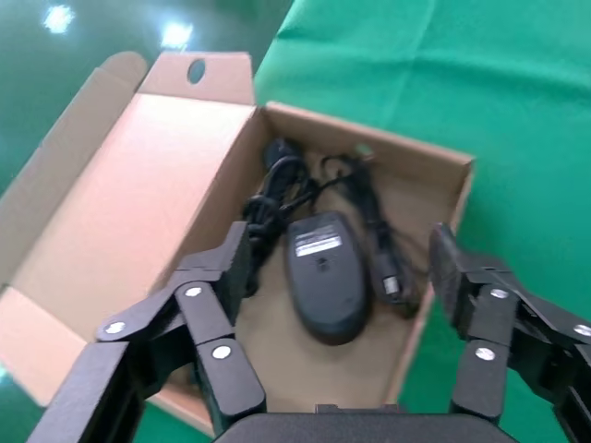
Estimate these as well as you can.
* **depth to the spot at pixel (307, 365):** 30 cm
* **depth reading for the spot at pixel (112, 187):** 38 cm
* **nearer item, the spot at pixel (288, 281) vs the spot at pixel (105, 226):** the spot at pixel (288, 281)
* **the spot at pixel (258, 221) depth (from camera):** 34 cm
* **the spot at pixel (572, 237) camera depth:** 29 cm
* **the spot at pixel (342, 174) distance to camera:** 34 cm
